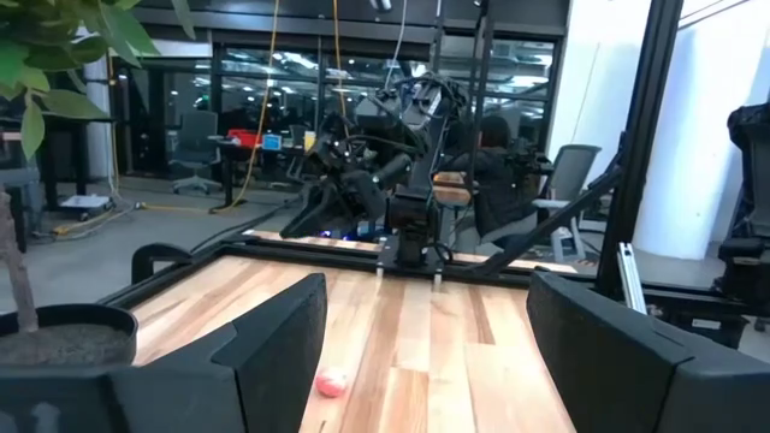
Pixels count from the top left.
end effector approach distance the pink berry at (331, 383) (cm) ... 22.9
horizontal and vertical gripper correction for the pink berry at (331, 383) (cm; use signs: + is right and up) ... [-7.2, -24.5]
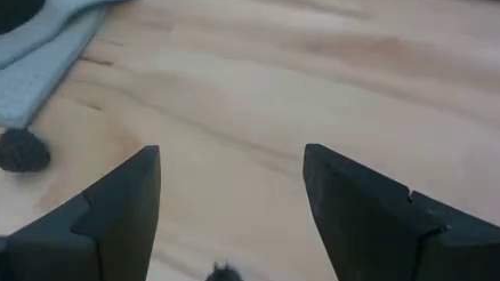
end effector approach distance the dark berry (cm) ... 6.8
